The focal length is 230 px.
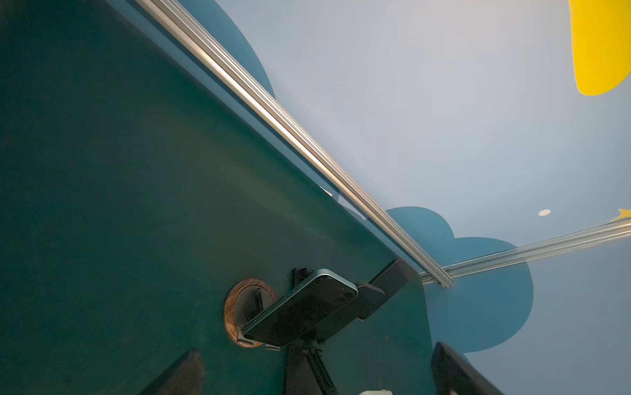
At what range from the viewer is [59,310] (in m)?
0.209

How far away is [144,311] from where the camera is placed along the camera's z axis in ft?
0.827

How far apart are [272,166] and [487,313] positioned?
2.598 ft

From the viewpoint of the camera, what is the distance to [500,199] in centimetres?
59.9

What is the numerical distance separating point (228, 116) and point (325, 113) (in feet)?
0.628

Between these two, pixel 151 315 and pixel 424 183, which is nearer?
pixel 151 315

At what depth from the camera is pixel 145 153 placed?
0.326 m

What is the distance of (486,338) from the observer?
0.678m

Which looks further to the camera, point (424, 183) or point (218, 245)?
point (424, 183)

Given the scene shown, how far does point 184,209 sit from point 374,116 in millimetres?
378

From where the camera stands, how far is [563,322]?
0.595 meters

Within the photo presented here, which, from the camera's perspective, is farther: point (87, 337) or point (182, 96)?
point (182, 96)

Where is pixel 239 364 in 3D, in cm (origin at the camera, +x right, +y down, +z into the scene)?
(-10.4, 21.4, 29.8)

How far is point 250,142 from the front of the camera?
1.608 ft

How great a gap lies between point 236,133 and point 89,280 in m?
0.318

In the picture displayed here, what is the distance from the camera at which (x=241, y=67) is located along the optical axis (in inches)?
16.12

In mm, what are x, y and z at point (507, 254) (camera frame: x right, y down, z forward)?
(626, 174, 739)

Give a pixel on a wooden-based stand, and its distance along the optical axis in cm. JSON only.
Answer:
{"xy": [301, 313], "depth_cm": 26.6}
